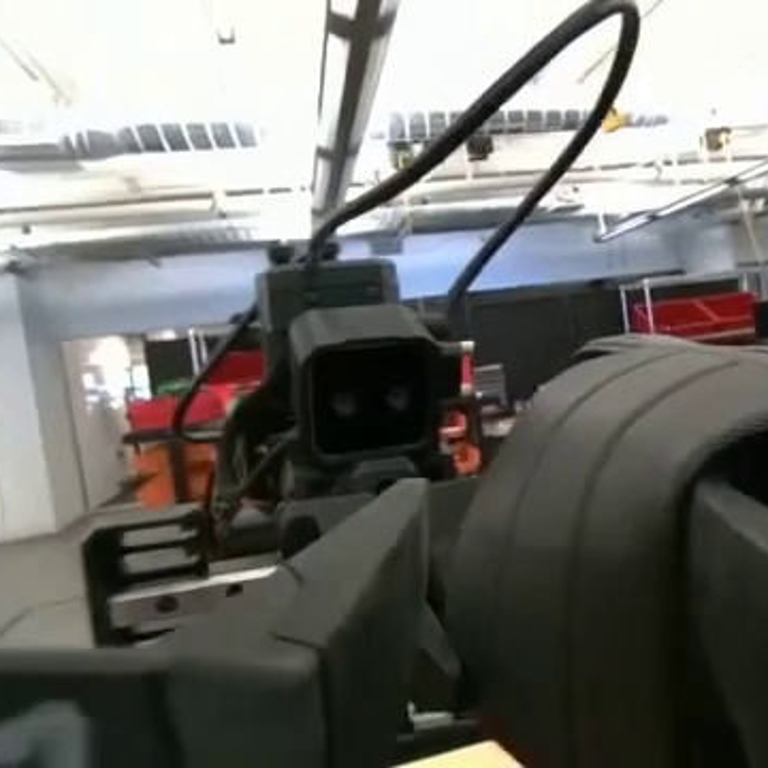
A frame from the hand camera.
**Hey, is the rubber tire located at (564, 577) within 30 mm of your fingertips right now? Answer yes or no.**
yes

